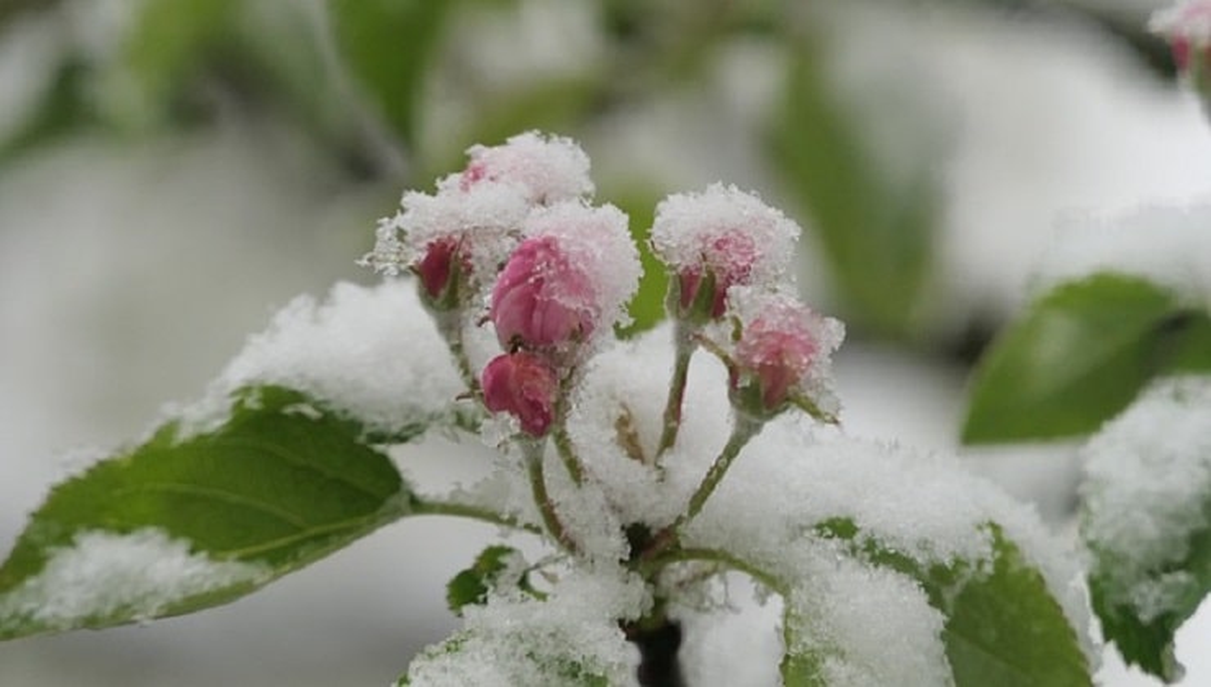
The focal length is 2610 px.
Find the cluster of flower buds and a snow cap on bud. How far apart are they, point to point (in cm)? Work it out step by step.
Cluster of flower buds: pixel (596, 273), depth ≈ 23.4 cm
Snow cap on bud: pixel (449, 236), depth ≈ 24.0 cm
Offset across the image ≈ 1.4 cm
Depth offset = 24.0 - 23.4 = 0.6 cm
Straight-line distance = √(offset across the image² + depth offset²) = √(1.4² + 0.6²) = 1.5 cm
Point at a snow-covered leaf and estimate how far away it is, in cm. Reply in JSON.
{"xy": [1080, 357], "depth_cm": 30.7}
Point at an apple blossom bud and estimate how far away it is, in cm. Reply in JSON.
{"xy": [565, 280], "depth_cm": 23.0}
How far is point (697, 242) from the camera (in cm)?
23.6
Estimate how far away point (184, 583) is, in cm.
25.2
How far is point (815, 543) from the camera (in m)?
0.246
